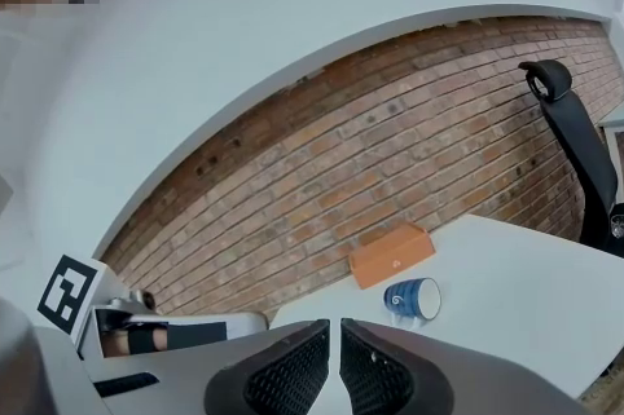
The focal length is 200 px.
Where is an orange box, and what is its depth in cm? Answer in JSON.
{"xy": [407, 244], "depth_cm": 51.8}
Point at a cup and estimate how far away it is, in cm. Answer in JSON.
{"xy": [416, 300], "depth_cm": 30.4}
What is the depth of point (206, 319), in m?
0.116
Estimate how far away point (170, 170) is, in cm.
61.0
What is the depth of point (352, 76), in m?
0.573
